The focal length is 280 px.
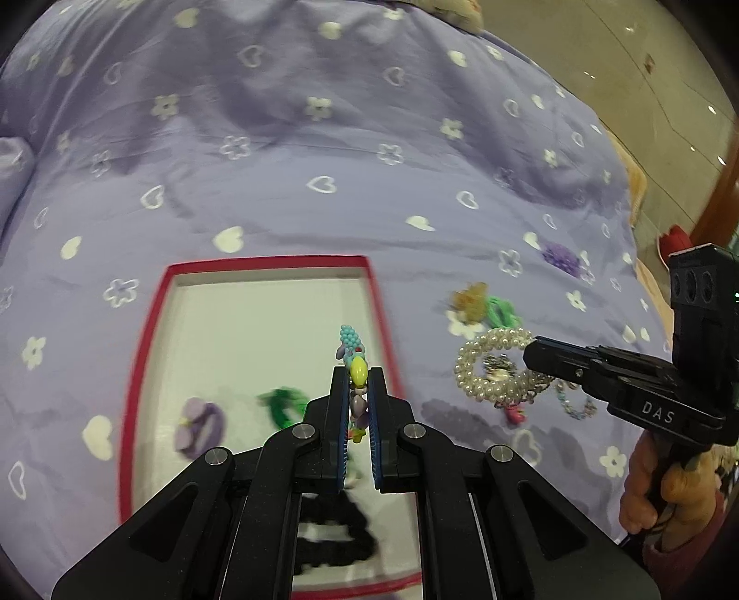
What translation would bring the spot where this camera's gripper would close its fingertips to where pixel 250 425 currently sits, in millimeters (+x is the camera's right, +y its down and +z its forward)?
(-81, 58, 62)

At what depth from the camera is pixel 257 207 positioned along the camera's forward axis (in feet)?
1.088

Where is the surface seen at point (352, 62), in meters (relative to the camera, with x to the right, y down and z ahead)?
(-0.007, -0.393, 0.340)

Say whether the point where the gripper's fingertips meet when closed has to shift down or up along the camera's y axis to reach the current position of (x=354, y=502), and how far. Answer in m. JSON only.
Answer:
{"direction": "down", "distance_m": 0.099}

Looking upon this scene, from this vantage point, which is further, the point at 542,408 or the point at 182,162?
the point at 182,162

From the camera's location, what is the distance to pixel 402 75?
1.220 ft

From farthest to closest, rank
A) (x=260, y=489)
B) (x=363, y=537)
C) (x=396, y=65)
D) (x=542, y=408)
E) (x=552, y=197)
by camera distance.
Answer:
(x=552, y=197)
(x=396, y=65)
(x=542, y=408)
(x=363, y=537)
(x=260, y=489)

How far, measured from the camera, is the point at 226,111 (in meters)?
0.316

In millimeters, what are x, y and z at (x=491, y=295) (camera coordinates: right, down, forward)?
(164, -11, 321)

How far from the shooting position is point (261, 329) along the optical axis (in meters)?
0.248

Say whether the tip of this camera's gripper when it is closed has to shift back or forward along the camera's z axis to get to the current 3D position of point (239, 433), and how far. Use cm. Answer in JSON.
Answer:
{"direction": "forward", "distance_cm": 5.6}

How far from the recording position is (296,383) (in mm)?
221

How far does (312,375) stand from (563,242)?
0.578m

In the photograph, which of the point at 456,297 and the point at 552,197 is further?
the point at 552,197

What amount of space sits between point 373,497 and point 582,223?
721 mm

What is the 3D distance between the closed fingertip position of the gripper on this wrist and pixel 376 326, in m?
0.123

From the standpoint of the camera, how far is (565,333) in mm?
309

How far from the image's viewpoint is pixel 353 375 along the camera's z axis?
0.382 ft

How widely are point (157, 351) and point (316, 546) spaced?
206 mm

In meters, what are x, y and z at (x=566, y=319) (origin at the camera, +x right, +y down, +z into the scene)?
(0.296, 0.022, 0.325)

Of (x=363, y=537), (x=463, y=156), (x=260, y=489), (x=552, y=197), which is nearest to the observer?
(x=260, y=489)

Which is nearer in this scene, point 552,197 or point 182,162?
point 182,162

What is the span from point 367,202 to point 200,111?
291 mm

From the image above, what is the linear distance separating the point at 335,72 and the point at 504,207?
1.241 feet

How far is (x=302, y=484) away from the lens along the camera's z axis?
2.60 inches

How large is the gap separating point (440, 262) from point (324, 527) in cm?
29.9

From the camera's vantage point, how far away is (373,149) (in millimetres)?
413
